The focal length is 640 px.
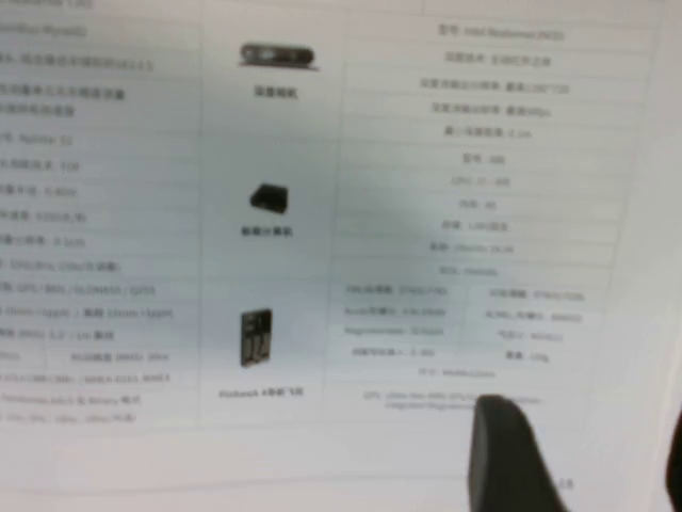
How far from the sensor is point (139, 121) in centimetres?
14.4

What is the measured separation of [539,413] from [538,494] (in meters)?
0.084

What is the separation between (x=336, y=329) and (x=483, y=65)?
0.069 metres

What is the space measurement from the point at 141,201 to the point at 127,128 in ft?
0.053

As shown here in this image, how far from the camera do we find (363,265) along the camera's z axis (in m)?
0.153

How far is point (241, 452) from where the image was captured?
165 millimetres

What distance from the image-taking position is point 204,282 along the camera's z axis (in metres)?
0.153

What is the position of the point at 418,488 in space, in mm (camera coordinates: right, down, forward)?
(21, 57, 170)

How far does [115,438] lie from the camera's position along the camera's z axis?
16.0 centimetres

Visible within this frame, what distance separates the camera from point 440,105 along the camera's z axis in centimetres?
14.3

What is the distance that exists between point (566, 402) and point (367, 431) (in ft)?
0.165

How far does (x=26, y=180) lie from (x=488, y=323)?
0.112 m

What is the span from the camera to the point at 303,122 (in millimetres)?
144

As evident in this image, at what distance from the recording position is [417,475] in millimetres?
169

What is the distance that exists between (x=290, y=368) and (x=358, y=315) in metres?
0.022

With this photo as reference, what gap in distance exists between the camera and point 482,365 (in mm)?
160

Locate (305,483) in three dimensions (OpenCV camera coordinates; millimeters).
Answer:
(-9, 55, 168)

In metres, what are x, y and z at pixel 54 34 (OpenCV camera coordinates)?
(-0.061, -0.050, 0.139)
